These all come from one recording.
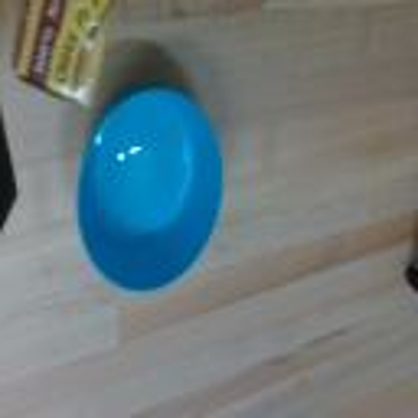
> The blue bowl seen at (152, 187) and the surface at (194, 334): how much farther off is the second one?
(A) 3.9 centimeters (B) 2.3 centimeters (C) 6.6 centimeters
(C) 6.6 centimeters
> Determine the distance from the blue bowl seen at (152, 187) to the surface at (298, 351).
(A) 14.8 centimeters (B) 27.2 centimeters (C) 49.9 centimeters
(B) 27.2 centimeters
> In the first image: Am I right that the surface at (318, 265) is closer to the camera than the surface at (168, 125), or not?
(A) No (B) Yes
(A) No
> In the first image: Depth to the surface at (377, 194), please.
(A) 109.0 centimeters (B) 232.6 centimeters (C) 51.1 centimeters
(C) 51.1 centimeters
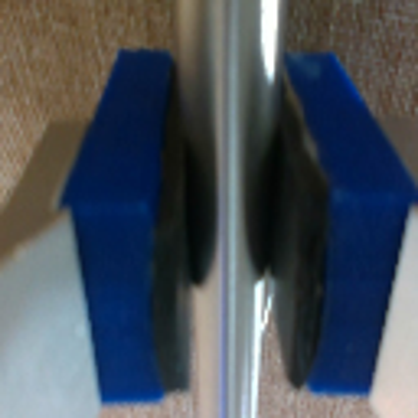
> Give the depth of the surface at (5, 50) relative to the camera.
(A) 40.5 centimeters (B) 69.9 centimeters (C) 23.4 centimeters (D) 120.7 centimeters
(C) 23.4 centimeters
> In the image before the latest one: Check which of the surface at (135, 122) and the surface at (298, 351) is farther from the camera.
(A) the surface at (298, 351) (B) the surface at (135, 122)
(A) the surface at (298, 351)
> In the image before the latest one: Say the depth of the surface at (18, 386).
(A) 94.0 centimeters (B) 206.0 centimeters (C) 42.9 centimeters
(C) 42.9 centimeters
